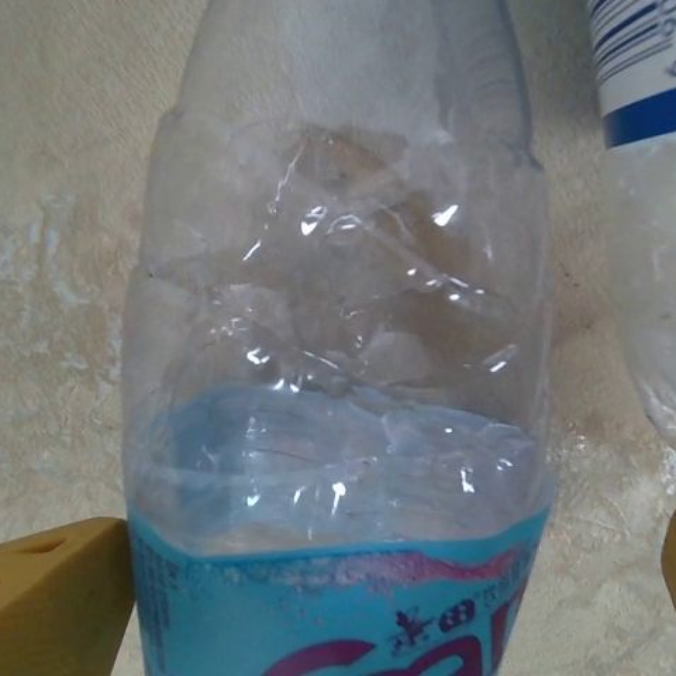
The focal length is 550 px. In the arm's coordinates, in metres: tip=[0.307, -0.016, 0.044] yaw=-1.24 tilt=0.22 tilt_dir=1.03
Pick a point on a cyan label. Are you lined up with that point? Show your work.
Cyan label: pixel (326, 599)
Going straight down, the gripper lands at: (394, 534)
Error right in the picture ≈ -0.005 m
Error up in the picture ≈ 0.009 m (as if seen from straight overhead; perspective puts the point's pixel below the landing spot)
Picture right, in the arm's axes = (cos(yaw), sin(yaw)) = (cos(-1.24), sin(-1.24)) = (0.325, -0.946)
Picture up, in the arm's axes = (-sin(yaw), cos(yaw)) = (0.946, 0.325)
Move = error right × picture right + error up × picture up = -0.005 × (0.325, -0.946) + 0.009 × (0.946, 0.325) = (0.007, 0.008) m
Target = tip + move = (0.307, -0.016) + (0.007, 0.008) = (0.314, -0.008) m
Distance to move = √(0.007² + 0.008²) = 0.011 m
Lined up (within 0.02 m)? 0.011 < 0.02, so yes
